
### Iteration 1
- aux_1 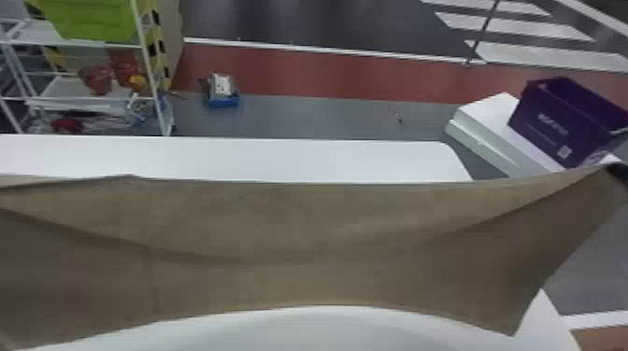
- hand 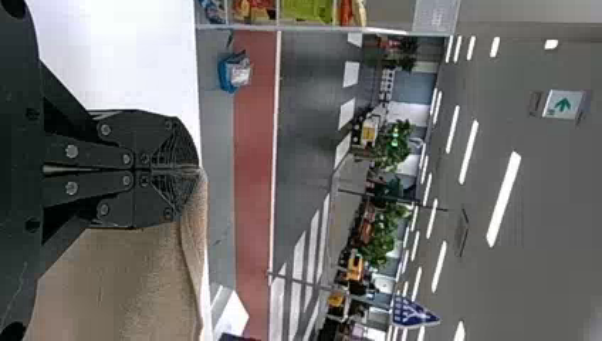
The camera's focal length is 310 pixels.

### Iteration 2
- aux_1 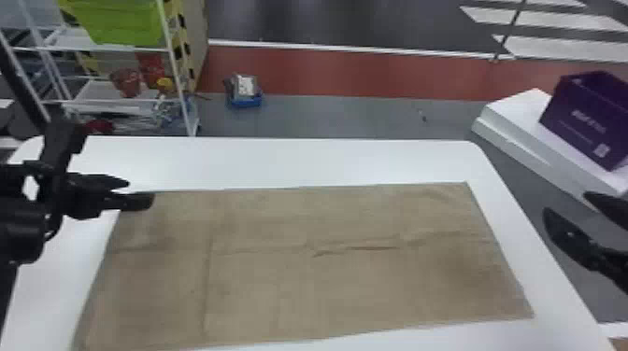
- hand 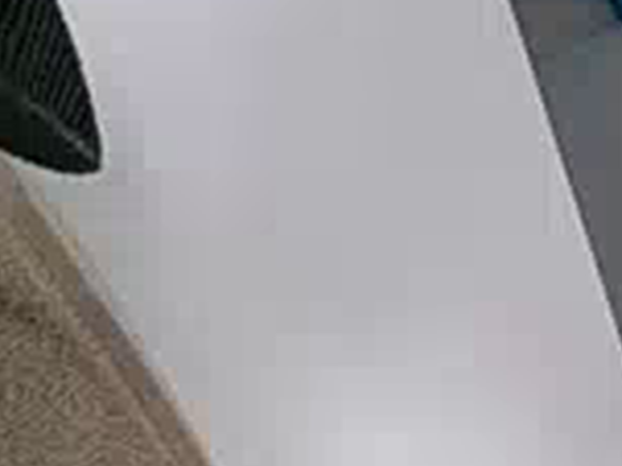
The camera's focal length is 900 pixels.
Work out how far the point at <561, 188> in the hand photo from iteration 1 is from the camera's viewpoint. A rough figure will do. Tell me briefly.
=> Roughly 2.6 m from the viewpoint.

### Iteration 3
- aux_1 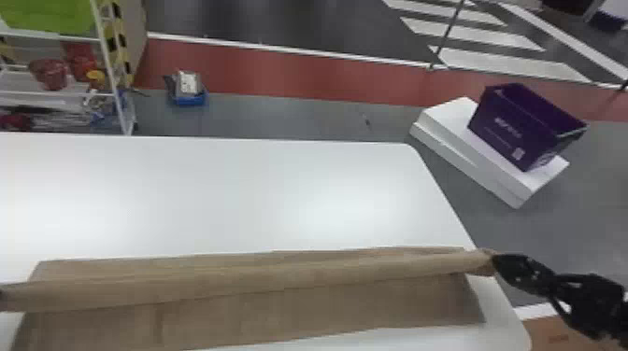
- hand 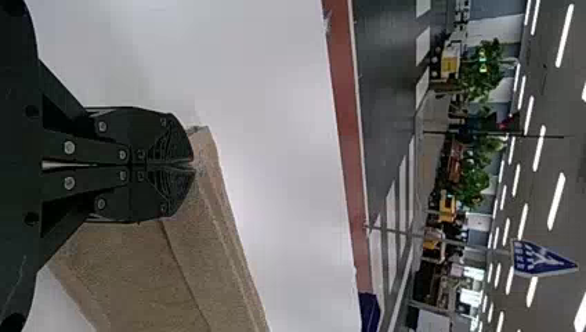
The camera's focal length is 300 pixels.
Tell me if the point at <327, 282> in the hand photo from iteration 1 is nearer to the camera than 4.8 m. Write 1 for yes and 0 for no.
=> 0
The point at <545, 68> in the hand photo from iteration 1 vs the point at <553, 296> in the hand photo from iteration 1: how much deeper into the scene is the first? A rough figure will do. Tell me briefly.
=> Close to 0.8 m.
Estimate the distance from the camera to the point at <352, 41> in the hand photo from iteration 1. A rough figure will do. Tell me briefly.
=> Its depth is about 6.8 m.
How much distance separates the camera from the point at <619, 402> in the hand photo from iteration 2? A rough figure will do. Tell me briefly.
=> It's roughly 0.4 m from the lens.
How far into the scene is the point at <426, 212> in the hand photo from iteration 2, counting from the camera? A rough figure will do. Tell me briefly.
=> About 0.3 m.
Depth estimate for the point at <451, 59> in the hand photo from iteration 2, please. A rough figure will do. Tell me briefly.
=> Maybe 0.3 m.
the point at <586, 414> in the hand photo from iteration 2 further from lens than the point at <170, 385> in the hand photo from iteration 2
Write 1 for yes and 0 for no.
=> 1
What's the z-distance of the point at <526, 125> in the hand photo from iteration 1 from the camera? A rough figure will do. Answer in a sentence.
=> The camera is 3.6 m from the point at <526, 125> in the hand photo from iteration 1.
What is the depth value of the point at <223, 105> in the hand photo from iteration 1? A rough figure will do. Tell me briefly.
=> 2.3 m, roughly.
